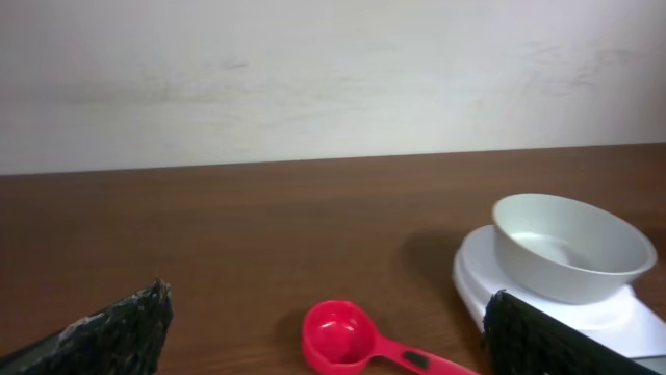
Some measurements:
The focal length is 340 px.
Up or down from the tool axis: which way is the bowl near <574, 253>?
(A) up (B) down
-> B
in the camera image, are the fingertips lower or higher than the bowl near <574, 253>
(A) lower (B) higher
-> A
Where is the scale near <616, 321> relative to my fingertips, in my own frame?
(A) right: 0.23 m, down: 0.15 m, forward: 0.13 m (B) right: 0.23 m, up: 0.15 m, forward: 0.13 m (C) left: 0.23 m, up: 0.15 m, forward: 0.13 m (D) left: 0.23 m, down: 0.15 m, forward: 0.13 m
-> A
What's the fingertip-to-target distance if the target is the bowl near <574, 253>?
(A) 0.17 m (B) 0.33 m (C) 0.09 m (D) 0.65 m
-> B
